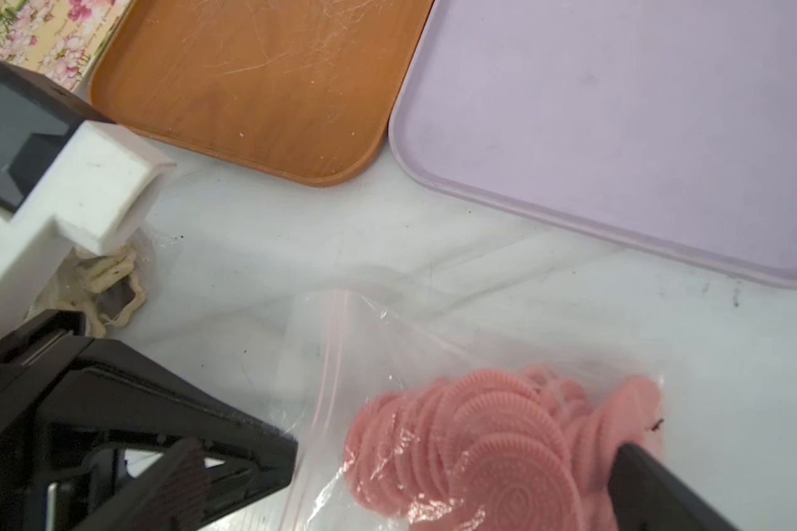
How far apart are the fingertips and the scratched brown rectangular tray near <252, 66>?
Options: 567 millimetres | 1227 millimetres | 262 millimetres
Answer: 262 millimetres
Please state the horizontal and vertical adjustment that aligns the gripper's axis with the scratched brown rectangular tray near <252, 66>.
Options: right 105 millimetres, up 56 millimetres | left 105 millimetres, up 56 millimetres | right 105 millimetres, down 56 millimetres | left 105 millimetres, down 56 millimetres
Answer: left 105 millimetres, up 56 millimetres
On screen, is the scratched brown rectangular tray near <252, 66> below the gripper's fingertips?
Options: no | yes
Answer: no
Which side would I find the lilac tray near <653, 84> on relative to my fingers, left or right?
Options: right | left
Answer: right
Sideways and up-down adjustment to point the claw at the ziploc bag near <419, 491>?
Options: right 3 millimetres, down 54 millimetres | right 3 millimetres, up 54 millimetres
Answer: right 3 millimetres, down 54 millimetres
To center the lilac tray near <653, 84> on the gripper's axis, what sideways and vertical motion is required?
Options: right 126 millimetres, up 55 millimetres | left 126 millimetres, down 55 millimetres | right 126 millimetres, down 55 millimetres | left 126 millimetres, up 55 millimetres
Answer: right 126 millimetres, up 55 millimetres
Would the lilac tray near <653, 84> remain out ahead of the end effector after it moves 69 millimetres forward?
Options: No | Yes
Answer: Yes
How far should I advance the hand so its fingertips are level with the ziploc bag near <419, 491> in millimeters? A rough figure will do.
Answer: 33 millimetres
